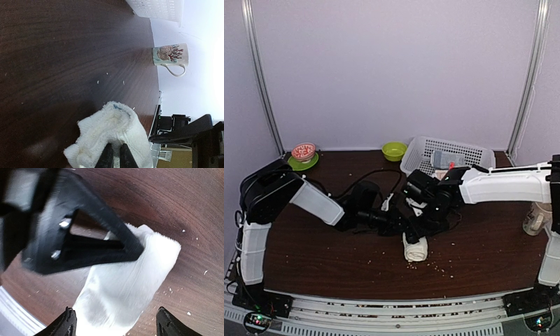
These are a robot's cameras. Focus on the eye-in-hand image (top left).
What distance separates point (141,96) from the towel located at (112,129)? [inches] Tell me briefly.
Estimated: 7.9 in.
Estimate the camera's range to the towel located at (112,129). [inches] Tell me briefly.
About 3.5 in from the camera.
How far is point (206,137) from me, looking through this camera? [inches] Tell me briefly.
Looks like 4.8 in.
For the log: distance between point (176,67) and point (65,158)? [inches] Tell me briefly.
approx 23.7 in
